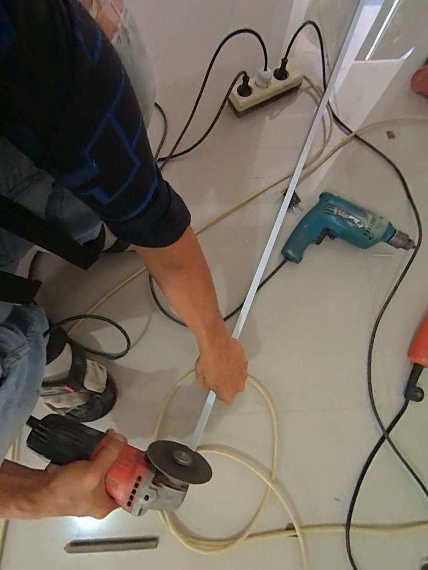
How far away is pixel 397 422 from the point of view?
49.2 centimetres

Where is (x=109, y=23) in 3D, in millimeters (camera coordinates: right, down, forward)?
(-80, -201, 193)

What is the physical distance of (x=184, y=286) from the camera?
32.0 cm

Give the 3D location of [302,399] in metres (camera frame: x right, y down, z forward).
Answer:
(0.174, 0.226, 0.494)

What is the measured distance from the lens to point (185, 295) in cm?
33.1

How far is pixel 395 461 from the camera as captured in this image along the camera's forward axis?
47.2cm

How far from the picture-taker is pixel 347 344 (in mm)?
517

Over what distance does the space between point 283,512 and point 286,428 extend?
13.7 centimetres

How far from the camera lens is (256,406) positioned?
1.615ft

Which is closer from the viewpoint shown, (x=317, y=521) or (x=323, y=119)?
(x=317, y=521)

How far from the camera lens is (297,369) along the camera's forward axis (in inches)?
19.88

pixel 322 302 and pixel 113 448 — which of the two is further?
pixel 322 302

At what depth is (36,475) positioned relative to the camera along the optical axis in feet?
1.103

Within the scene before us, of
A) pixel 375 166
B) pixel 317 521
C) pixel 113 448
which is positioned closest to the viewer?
pixel 113 448

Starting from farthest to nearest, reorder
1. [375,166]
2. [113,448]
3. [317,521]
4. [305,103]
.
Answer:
1. [305,103]
2. [375,166]
3. [317,521]
4. [113,448]

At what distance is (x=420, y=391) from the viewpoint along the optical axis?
49.4 centimetres

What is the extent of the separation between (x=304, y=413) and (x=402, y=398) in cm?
20.3

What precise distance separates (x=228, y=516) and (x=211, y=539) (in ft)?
0.152

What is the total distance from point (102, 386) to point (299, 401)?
381 millimetres

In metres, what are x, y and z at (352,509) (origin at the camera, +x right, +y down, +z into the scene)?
(0.253, 0.412, 0.461)

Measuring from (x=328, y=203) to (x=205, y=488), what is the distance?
0.610m

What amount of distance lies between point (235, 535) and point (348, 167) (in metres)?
0.805

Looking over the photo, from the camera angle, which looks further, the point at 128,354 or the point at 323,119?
the point at 323,119
